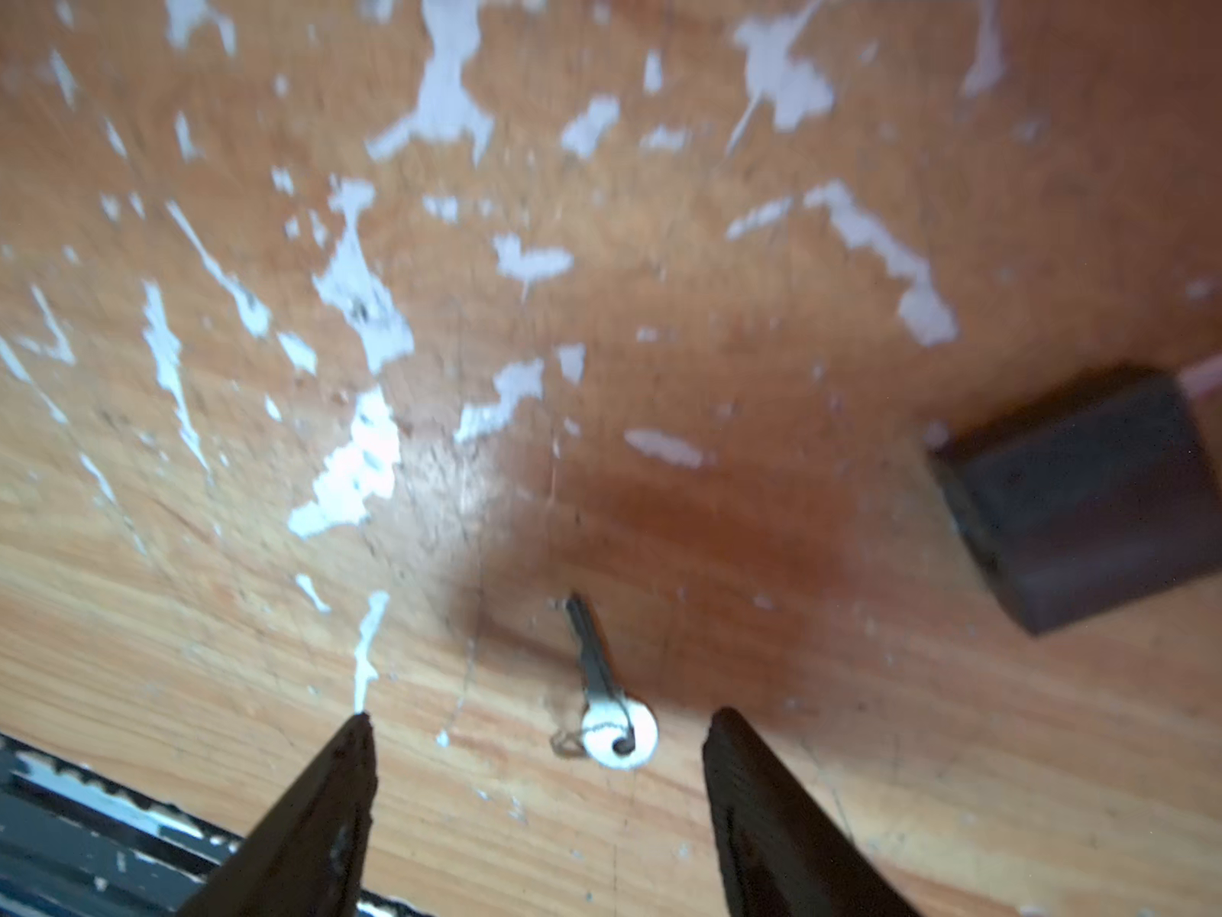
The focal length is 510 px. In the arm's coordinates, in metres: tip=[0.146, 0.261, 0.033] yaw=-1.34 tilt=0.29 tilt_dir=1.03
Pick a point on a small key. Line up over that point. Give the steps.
Small key: at (602, 698)
Spot straight below the gripper: (559, 664)
Error right in the picture: about 0.010 m
Error up in the picture: about -0.006 m
Picture right, in the arm's axes = (cos(yaw), sin(yaw)) = (cos(-1.34), sin(-1.34)) = (0.229, -0.973)
Picture up, in the arm's axes = (-sin(yaw), cos(yaw)) = (0.973, 0.229)
Move = error right * picture right + error up * picture up = 0.010 * (0.229, -0.973) + (-0.006) * (0.973, 0.229) = (-0.004, -0.011) m
Goal = tip + move = (0.146, 0.261) + (-0.004, -0.011) = (0.142, 0.250) m
Length of the move = sqrt((-0.004)^2 + (-0.011)^2) = 0.012 m
Lined up to begin with (within 0.02 m)? 0.012 < 0.02, so yes
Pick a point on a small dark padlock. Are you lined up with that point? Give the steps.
Small dark padlock: at (1090, 501)
Spot straight below the gripper: (559, 664)
Error right in the picture: about 0.082 m
Error up in the picture: about 0.047 m
Picture right, in the arm's axes = (cos(yaw), sin(yaw)) = (cos(-1.34), sin(-1.34)) = (0.229, -0.973)
Picture up, in the arm's axes = (-sin(yaw), cos(yaw)) = (0.973, 0.229)
Move = error right * picture right + error up * picture up = 0.082 * (0.229, -0.973) + 0.047 * (0.973, 0.229) = (0.065, -0.069) m
Goal = tip + move = (0.146, 0.261) + (0.065, -0.069) = (0.211, 0.192) m
Length of the move = sqrt(0.065^2 + (-0.069)^2) = 0.095 m
Lined up (within 0.02 m)? 0.095 >= 0.02, so no
